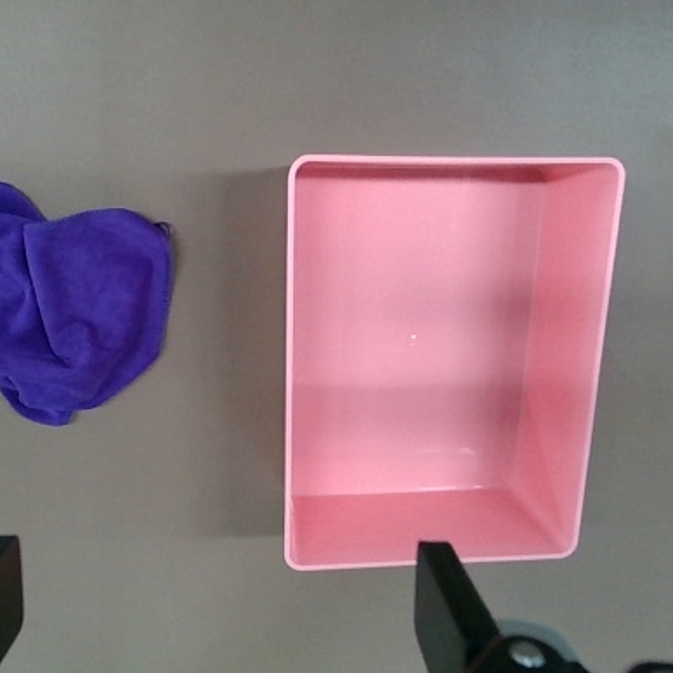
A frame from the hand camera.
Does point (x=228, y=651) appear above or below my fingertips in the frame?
Below
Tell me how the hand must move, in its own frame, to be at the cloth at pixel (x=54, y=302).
Left: 6.3 inches; up: 0.8 inches; forward: 15.2 inches
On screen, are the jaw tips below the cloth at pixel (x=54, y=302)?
Yes
